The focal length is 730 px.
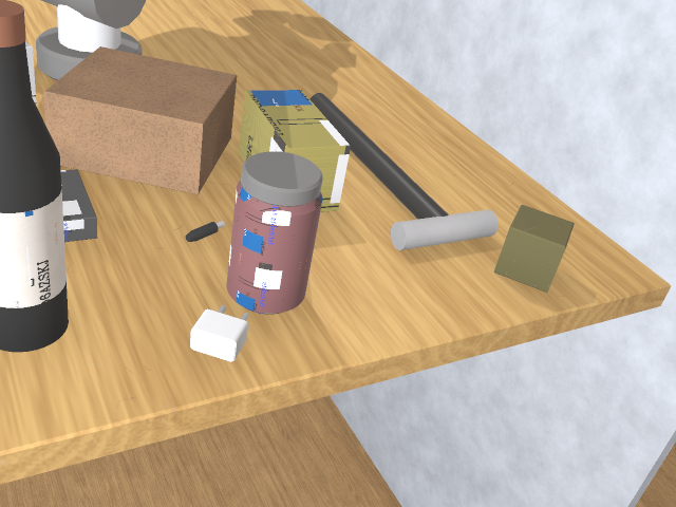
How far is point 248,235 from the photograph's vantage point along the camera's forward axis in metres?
0.547

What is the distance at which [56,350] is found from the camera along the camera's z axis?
0.520m

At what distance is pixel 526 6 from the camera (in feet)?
3.516

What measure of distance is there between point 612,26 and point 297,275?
0.620m

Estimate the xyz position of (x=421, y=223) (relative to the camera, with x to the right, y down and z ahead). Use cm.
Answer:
(8.0, -2.9, 69.6)

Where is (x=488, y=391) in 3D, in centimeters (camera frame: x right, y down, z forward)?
(26.2, 24.0, 128.1)

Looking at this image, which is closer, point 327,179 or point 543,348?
point 327,179

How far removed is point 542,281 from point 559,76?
469 mm

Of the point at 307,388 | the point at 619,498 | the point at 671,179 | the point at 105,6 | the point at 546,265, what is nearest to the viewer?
the point at 307,388

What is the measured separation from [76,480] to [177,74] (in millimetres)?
1072

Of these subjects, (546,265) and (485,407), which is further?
(485,407)

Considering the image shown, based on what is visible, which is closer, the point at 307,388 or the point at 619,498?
the point at 307,388

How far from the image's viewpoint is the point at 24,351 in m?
0.513

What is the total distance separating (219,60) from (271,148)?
0.363 m

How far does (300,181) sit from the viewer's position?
0.536m

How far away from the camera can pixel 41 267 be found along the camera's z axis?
1.585 feet

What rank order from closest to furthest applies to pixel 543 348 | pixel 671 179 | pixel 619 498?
pixel 671 179 < pixel 619 498 < pixel 543 348

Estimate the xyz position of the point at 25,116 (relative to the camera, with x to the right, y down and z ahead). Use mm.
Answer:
(-185, -81, 435)

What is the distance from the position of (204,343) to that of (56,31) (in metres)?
0.569

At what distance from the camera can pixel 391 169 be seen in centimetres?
78.2

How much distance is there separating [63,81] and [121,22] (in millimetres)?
197

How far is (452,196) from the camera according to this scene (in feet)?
2.644

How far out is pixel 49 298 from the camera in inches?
19.74
